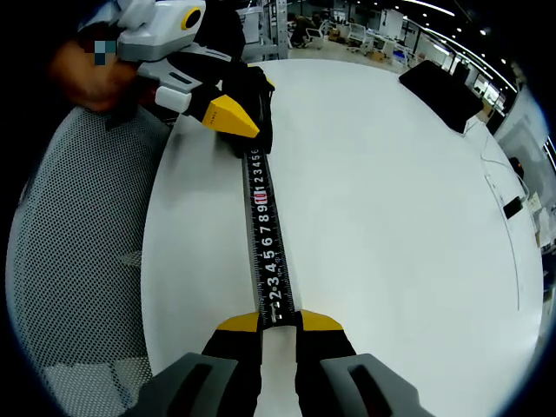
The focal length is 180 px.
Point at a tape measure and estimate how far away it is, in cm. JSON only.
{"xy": [269, 265], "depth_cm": 12.0}
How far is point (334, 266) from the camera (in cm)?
14.1
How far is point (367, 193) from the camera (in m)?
0.168
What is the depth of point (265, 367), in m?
0.108
